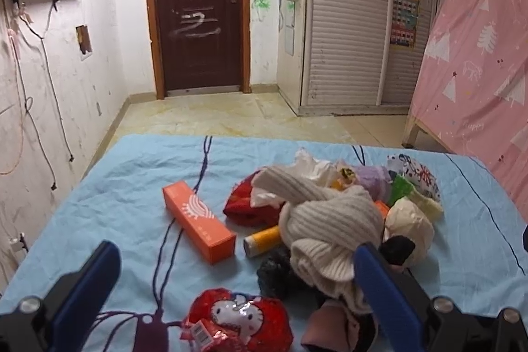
In terms of the image's left and right, which way does the cream knit garment at pixel (x=329, y=233) go to reach the red cartoon-cat wrapper? -> left
Imagine the robot picked up the cream knit garment at pixel (x=329, y=233) and placed it at the orange box at pixel (x=197, y=221). Would it have moved the object closer to the camera or farther from the camera? -> farther
Would the orange box at pixel (x=197, y=221) turn out too wide for fingers spreading to 0.7 inches? True or false? -> true
Measured from the camera, is the red cartoon-cat wrapper closer or farther than the yellow tube? -> closer
Measured against the red cartoon-cat wrapper, does the light-blue cloth at pixel (x=121, y=210) sit left or right in the frame? -> left
